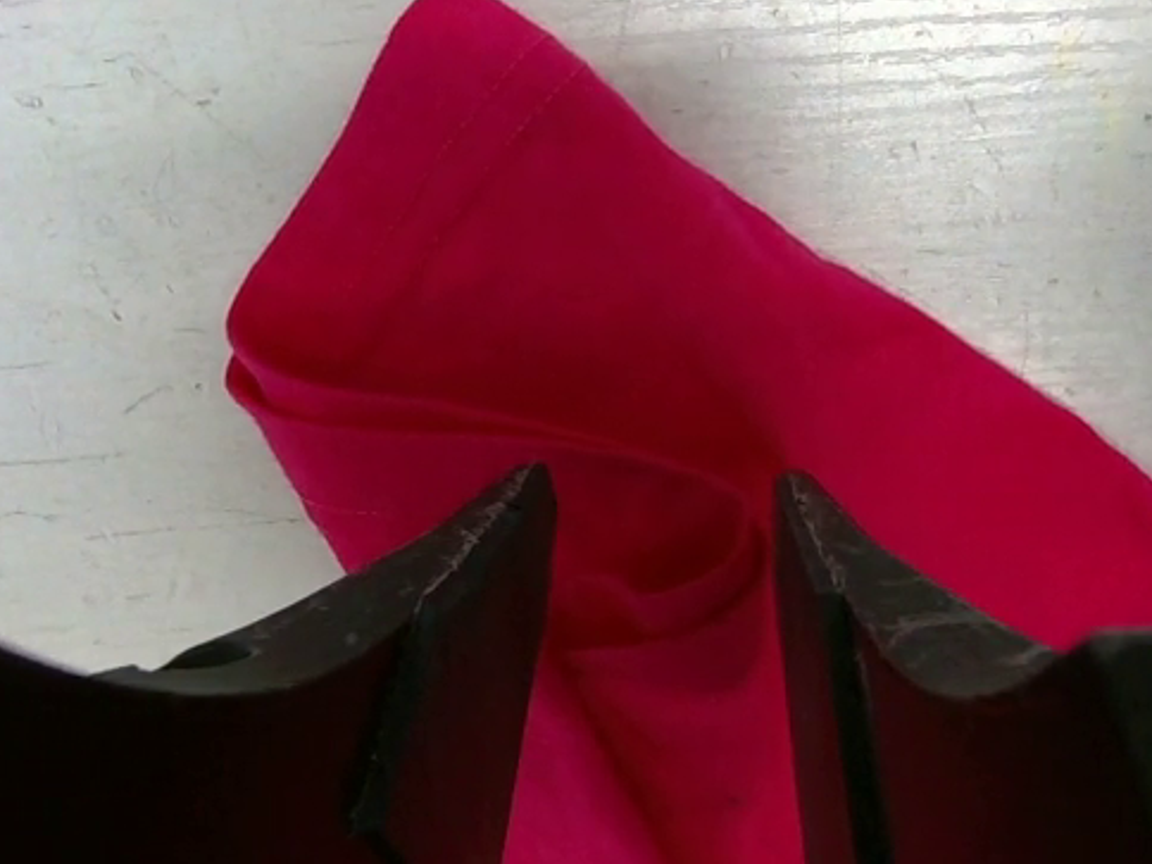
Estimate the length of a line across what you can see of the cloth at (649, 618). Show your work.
Actual size ≈ 12.1 cm
Edges: (515, 804), (885, 293)
Size in pixels = √((885 − 515)² + (804 − 293)²) = 631 px
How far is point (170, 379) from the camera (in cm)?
17.2
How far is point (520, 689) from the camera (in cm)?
13.3
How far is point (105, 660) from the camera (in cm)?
18.9
